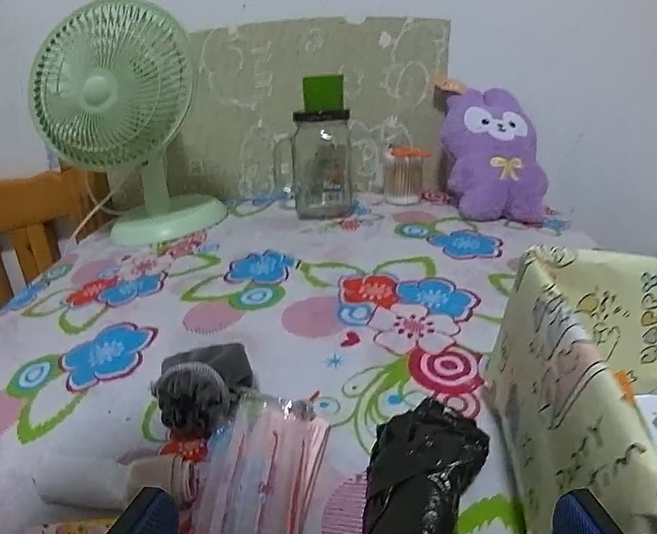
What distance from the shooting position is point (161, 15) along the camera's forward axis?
44.1 cm

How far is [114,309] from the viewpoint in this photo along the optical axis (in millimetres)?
406

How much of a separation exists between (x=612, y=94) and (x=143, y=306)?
75.8cm

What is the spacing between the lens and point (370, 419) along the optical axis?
0.25 meters

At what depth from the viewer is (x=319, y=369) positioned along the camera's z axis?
0.964 feet

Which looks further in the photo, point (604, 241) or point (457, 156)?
point (604, 241)

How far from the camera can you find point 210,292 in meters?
0.42

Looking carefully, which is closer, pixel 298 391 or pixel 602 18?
pixel 298 391

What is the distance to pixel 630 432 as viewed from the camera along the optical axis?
3.70 inches

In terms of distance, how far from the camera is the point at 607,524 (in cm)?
7.4

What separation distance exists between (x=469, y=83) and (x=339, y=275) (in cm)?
42.8

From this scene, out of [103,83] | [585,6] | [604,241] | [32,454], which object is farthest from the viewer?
[604,241]

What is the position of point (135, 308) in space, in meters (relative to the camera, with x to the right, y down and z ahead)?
(-0.183, 0.032, 0.404)

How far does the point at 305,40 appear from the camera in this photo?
2.103 ft

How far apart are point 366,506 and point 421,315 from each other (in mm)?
199

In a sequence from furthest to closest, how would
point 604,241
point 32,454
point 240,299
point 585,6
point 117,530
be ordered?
point 604,241 → point 585,6 → point 240,299 → point 32,454 → point 117,530

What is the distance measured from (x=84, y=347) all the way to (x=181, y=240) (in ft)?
0.81

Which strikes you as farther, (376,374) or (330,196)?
(330,196)

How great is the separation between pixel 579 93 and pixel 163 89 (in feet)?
2.02

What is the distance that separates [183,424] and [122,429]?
57 millimetres

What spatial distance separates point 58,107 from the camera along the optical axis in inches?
18.22

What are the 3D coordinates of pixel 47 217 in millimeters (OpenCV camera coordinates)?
(-510, -116, 719)

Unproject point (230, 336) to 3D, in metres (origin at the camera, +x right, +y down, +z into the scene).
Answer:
(-0.075, 0.051, 0.341)
